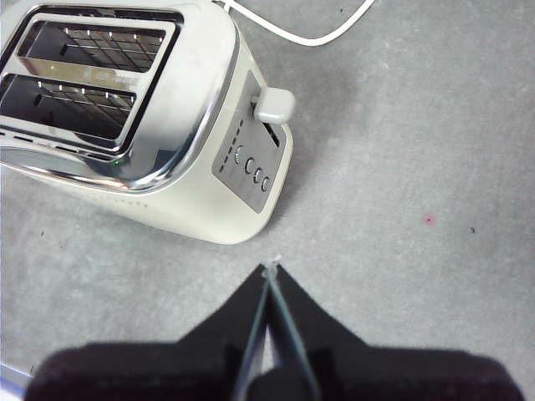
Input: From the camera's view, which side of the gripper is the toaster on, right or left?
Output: left
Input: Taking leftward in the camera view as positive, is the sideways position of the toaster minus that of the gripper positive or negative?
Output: positive
